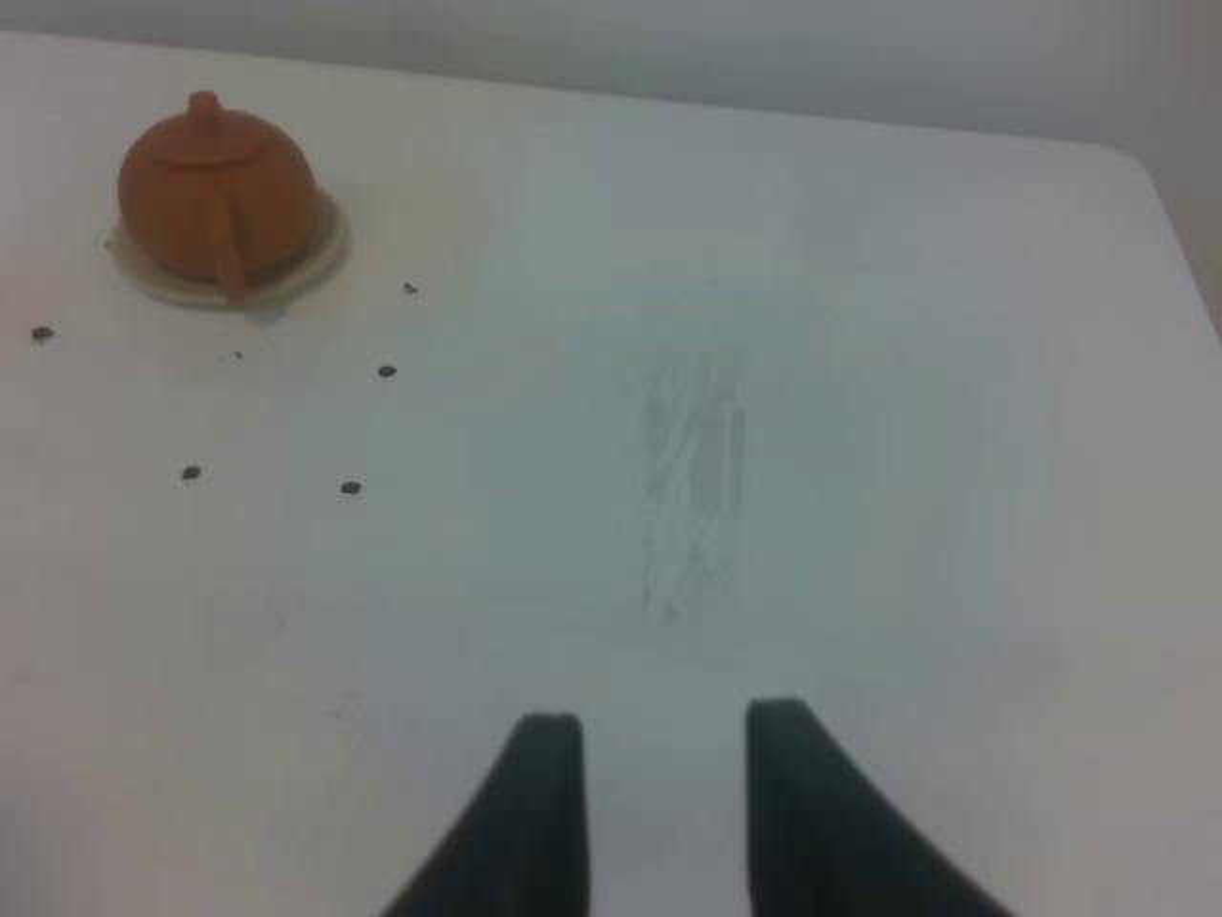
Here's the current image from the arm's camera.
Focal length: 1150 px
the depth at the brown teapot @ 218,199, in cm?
51.5cm.
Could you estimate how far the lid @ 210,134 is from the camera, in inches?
20.6in.
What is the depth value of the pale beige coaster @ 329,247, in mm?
560mm.
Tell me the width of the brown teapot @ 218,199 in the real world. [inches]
3.3in.
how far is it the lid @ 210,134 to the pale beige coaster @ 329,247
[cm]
7.2cm.
